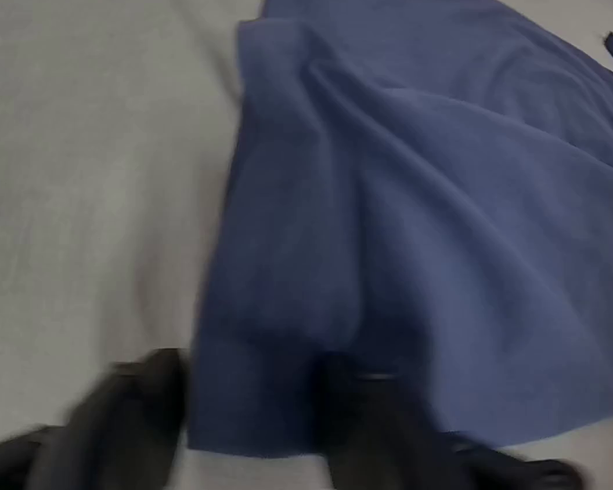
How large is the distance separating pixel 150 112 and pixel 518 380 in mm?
244

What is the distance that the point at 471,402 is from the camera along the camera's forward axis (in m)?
0.158

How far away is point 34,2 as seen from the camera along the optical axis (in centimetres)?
13.6

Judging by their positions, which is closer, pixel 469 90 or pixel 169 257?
pixel 169 257

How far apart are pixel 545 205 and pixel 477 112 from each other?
0.078 meters

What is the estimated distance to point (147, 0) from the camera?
0.483 feet

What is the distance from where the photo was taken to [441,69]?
0.551 feet

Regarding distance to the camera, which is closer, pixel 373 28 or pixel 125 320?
pixel 125 320

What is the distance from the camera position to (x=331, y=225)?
0.494ft

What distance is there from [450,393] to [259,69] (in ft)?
0.616

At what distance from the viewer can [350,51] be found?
156 mm

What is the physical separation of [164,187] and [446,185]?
0.457ft

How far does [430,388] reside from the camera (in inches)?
5.99

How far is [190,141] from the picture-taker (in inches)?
4.98

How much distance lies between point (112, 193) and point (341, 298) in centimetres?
10.7

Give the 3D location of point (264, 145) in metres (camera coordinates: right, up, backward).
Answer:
(-0.016, 0.041, -0.130)

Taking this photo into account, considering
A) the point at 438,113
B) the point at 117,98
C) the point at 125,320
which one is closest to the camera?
the point at 125,320

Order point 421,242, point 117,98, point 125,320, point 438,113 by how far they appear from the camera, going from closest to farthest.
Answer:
point 125,320, point 117,98, point 421,242, point 438,113

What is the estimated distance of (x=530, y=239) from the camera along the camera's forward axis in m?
0.183

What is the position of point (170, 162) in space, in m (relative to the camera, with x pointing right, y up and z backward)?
(-0.055, 0.033, -0.123)

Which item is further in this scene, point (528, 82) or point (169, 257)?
point (528, 82)

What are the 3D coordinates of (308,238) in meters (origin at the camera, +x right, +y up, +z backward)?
(0.001, 0.003, -0.140)

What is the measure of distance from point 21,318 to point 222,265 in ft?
0.282
